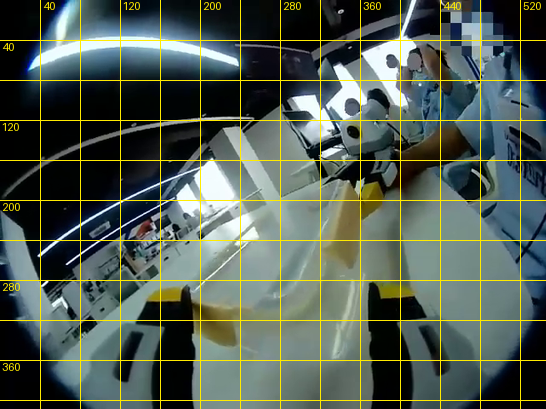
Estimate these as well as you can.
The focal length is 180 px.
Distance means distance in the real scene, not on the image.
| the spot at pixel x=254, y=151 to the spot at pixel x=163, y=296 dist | 5.18 m |
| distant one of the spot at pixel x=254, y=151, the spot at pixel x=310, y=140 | the spot at pixel x=254, y=151 |
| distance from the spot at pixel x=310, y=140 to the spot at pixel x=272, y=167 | 4.13 m |
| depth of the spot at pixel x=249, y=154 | 4.43 m |
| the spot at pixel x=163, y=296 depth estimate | 0.08 m |
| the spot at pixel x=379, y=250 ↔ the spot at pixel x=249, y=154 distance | 4.53 m |
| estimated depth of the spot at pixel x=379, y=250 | 0.17 m |
